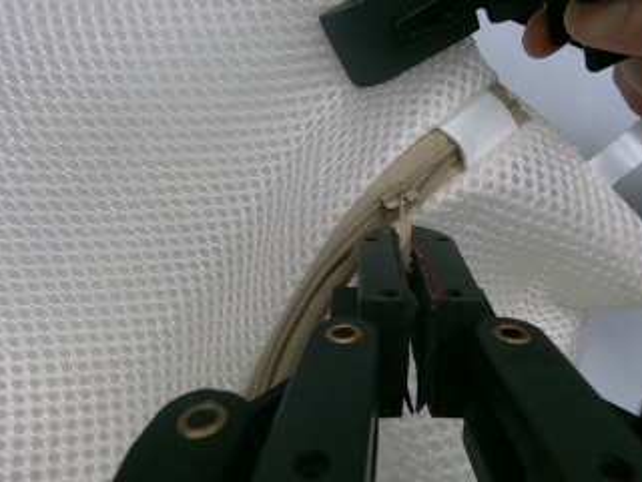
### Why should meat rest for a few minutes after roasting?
Resting helps the meat hold on to its juices when it is cut.

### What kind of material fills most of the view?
Most of the view is filled with white mesh fabric with small holes.

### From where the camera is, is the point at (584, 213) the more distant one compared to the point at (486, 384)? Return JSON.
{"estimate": true}

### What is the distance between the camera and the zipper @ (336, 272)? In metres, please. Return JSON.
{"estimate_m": 0.121}

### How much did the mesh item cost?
Can't tell from the photo.

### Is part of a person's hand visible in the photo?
Yes, in the top right.

